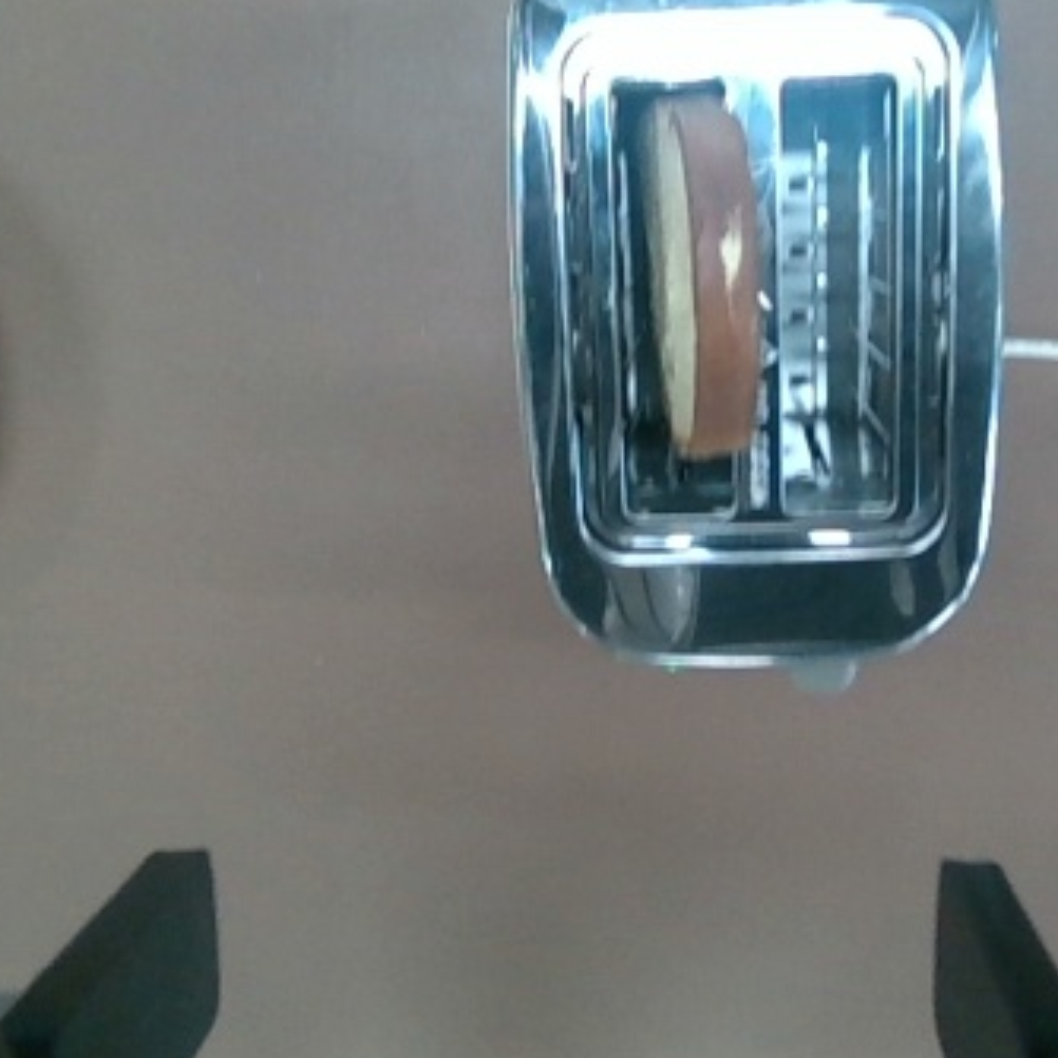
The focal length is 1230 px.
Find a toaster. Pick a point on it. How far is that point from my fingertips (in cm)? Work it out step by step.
Where the fingertips would meet: at (589, 888), depth ≈ 16.4 cm
Toaster: at (742, 597), depth ≈ 40.6 cm
Forward = object depth − fingertip depth = 40.6 − 16.4 = 24.2 cm
Right of the fingertips ≈ 3.5 cm
Down from the fingertips ≈ -0.8 cm
Total distance = √(forward² + right² + down²) = √(24.2² + 3.5² + (-0.8)²) = 24.5 cm
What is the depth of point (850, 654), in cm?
41.1
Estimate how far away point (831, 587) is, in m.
0.406
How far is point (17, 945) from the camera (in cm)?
64.8
